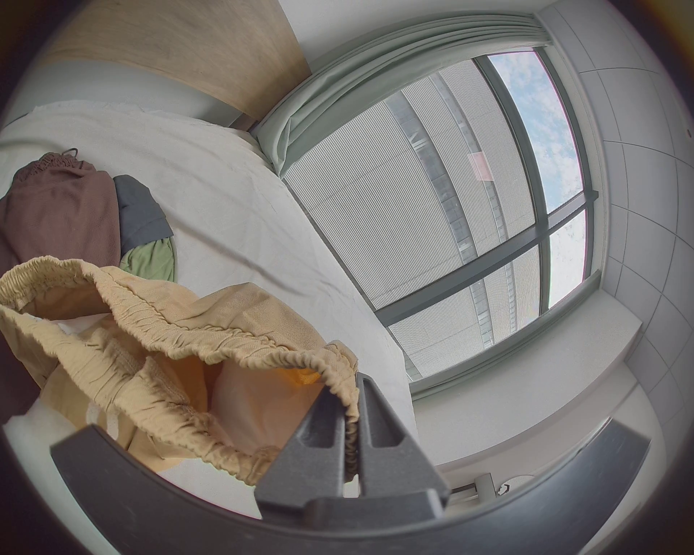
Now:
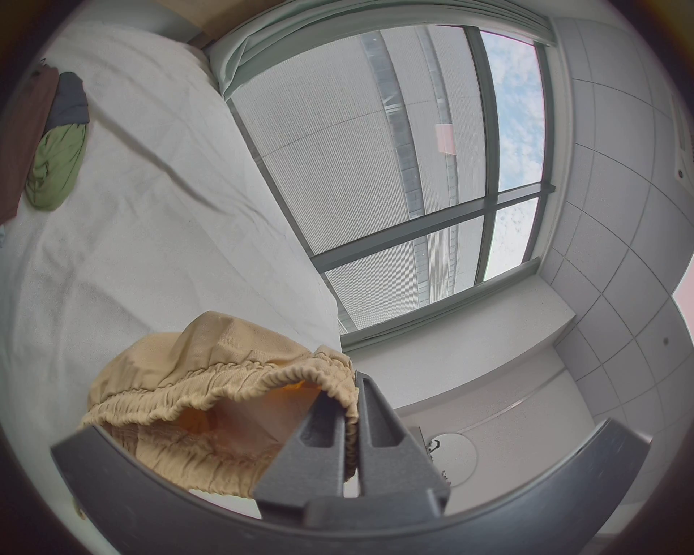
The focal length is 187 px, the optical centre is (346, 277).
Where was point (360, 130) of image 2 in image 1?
[408, 189]
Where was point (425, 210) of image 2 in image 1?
[480, 251]
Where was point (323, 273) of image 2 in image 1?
[388, 327]
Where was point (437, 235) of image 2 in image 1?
[496, 273]
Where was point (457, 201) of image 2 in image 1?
[509, 234]
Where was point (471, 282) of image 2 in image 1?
[536, 312]
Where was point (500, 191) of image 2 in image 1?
[549, 212]
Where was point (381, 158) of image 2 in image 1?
[431, 211]
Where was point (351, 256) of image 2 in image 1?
[415, 308]
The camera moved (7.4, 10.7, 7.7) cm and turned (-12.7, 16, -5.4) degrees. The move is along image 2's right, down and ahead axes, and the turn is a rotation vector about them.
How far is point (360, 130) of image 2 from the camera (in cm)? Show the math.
In image 1: (408, 189)
Lens distortion: too large to triangulate
Depth by eye ≈ 93.2 cm
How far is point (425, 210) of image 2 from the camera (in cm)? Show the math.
In image 1: (480, 251)
Lens distortion: too large to triangulate
Depth by eye ≈ 138.4 cm
